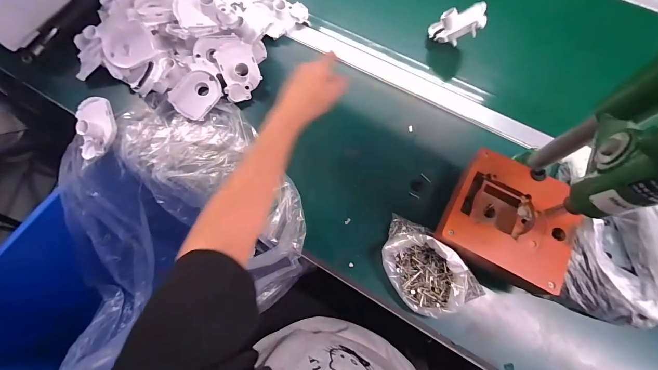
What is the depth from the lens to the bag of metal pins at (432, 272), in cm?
40.9
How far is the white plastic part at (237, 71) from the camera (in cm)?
53.2
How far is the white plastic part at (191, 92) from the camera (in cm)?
52.1
